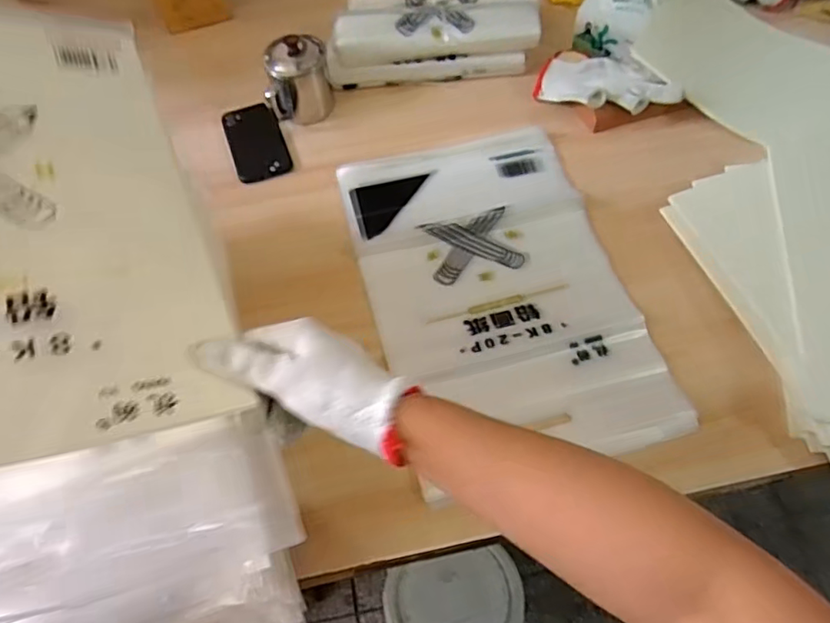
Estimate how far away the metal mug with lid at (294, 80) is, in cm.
85.6
